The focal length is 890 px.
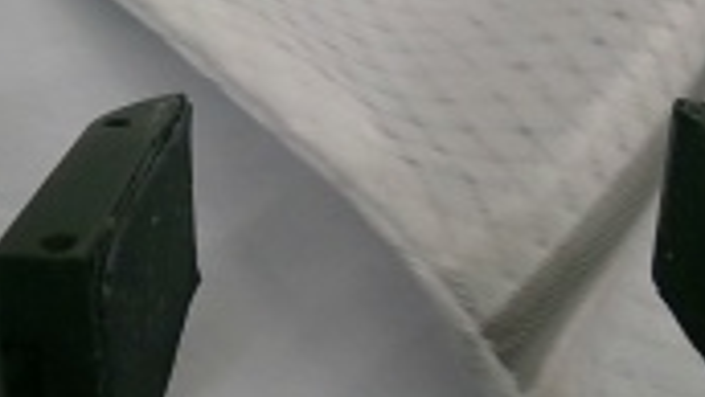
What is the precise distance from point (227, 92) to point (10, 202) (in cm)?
3.7

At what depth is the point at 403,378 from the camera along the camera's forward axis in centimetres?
14.1

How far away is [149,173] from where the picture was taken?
0.085 metres

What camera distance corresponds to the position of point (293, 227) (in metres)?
0.144

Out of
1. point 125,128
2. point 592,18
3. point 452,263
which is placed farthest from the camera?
point 592,18

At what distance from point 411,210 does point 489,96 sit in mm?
29

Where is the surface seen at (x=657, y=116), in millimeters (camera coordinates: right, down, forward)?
(53, -14, 154)

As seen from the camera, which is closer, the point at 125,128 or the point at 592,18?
the point at 125,128

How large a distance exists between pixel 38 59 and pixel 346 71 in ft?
0.167

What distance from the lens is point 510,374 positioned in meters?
0.137

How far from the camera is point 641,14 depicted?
158 millimetres

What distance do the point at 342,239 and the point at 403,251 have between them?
16 millimetres

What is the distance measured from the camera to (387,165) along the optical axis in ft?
0.468

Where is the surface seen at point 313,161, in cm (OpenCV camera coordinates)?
(-0.6, -0.6, 14.2)

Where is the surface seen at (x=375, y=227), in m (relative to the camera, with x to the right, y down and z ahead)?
(0.003, 0.004, 0.140)

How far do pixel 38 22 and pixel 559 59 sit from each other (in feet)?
0.288

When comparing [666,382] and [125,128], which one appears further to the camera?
[666,382]

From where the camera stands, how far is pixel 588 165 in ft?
0.466

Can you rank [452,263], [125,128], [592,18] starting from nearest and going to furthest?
1. [125,128]
2. [452,263]
3. [592,18]

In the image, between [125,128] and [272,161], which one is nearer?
[125,128]

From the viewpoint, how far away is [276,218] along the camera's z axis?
144mm

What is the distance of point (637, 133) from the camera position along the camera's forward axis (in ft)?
0.493

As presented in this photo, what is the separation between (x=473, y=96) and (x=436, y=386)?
49mm
